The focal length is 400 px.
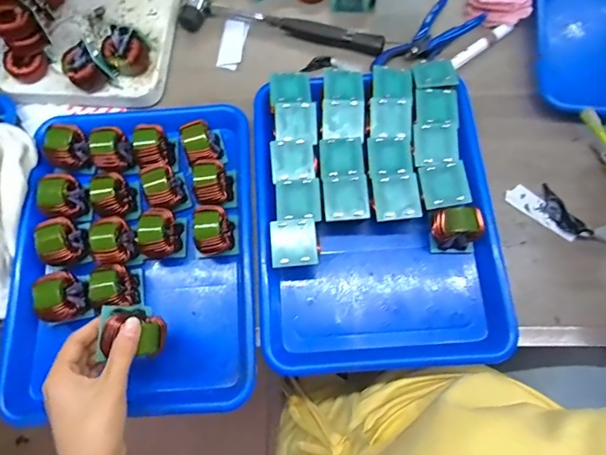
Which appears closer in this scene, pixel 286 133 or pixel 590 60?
pixel 286 133

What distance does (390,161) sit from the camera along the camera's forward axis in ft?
1.37

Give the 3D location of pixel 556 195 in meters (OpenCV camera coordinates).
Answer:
(0.284, -0.035, 0.446)

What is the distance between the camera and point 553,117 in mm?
473

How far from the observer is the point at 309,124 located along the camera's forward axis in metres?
0.43

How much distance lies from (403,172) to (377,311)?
0.489 feet

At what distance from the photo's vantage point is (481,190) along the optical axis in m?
0.42

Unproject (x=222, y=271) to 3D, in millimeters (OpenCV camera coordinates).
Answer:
(-88, 48, 433)

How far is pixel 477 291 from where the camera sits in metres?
0.41

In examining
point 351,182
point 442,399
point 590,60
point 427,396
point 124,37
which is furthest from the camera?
point 590,60

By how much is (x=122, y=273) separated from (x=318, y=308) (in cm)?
20.4

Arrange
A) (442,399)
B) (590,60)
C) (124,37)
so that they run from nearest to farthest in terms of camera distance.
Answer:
1. (442,399)
2. (124,37)
3. (590,60)

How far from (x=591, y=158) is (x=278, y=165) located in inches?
14.63

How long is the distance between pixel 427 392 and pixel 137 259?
1.049 ft

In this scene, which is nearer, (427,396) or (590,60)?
(427,396)

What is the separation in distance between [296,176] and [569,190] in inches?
12.29

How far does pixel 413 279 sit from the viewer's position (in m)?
0.43

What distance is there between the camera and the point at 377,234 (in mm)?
451

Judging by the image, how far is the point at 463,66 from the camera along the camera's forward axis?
1.657 ft

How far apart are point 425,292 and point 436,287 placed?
14 mm

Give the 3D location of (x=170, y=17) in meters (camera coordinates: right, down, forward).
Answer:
(-0.172, -0.272, 0.517)

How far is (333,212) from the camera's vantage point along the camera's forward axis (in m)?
0.41

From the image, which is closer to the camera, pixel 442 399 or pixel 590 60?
pixel 442 399
